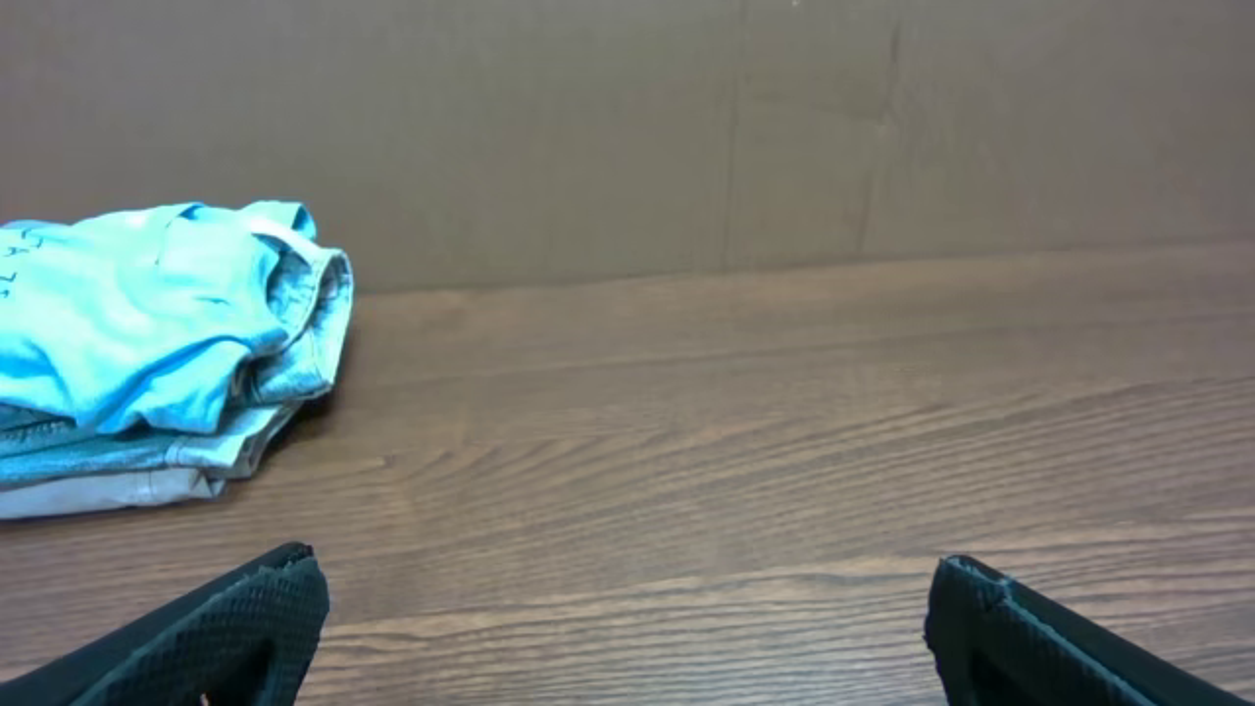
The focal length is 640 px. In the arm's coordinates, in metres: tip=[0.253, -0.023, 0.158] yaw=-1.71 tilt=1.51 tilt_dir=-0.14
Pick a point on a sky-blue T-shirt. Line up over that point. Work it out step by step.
Sky-blue T-shirt: at (136, 312)
Spot straight below the gripper: below the picture
Gap right in the picture ≈ -0.281 m
Gap up in the picture ≈ 0.253 m
Picture right, in the arm's axes = (cos(yaw), sin(yaw)) = (cos(-1.71), sin(-1.71)) = (-0.139, -0.990)
Picture up, in the arm's axes = (-sin(yaw), cos(yaw)) = (0.990, -0.139)
Move = gap right · picture right + gap up · picture up = -0.281 · (-0.139, -0.990) + 0.253 · (0.990, -0.139) = (0.290, 0.243) m
Goal = tip + move = (0.253, -0.023) + (0.290, 0.243) = (0.543, 0.220) m
Length of the move = √(0.290² + 0.243²) = 0.378 m
Lined up to begin with (within 0.02 m)? 0.378 ≥ 0.02, so no
